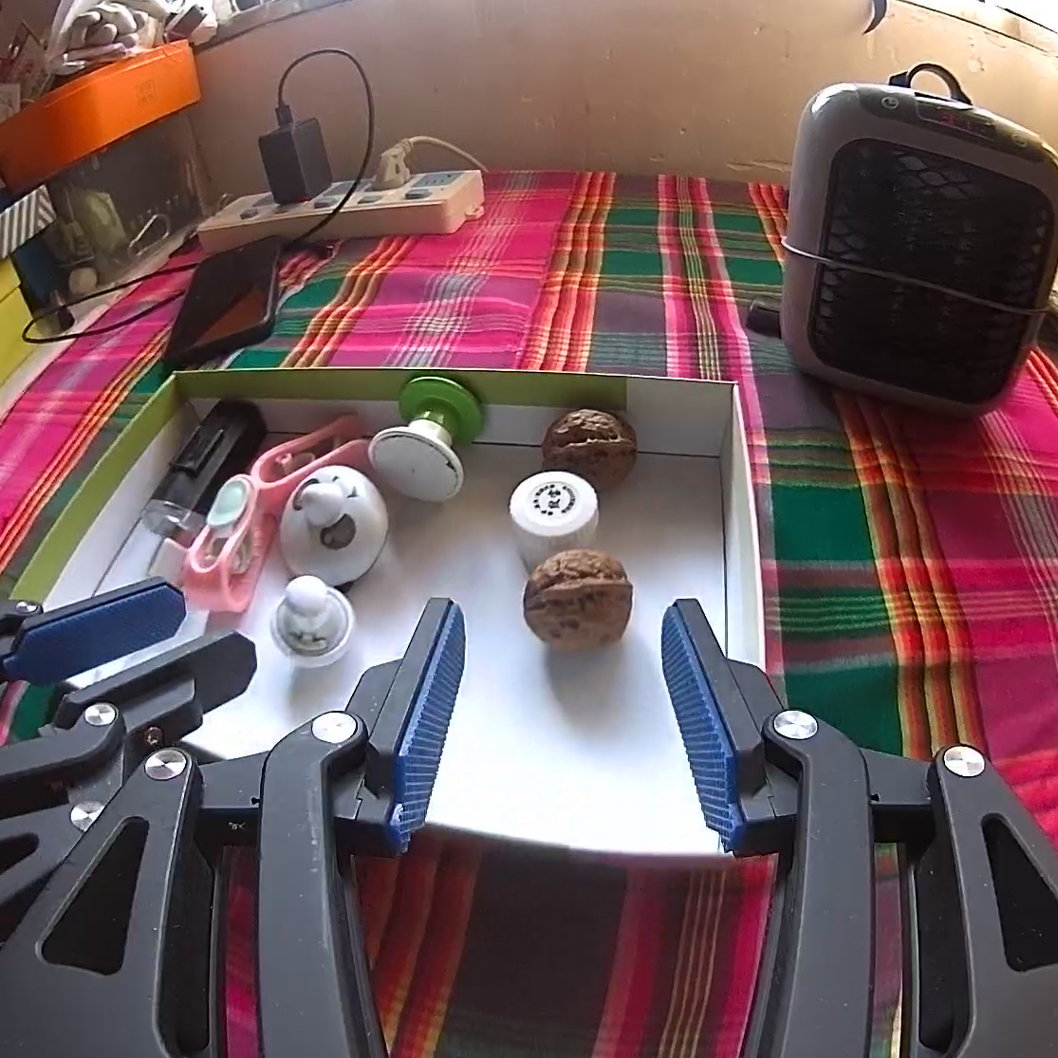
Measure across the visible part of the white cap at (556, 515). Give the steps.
Actual size ~ 2.6 cm
Edges: (513, 528), (598, 503)
Apparent size = sqrt((598 - 513)**2 + (528 - 503)**2) = 89 px
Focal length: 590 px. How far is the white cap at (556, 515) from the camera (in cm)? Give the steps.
Distance = focal length * actual size / apparent size = 590 * 2.6 / 89 = 17.2 cm
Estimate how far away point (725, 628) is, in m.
0.16
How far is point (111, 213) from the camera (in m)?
0.40
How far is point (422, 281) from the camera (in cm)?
32.1
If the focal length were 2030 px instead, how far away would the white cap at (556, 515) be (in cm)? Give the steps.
Distance = focal length * actual size / apparent size = 2030 * 2.6 / 89 = 59.3 cm
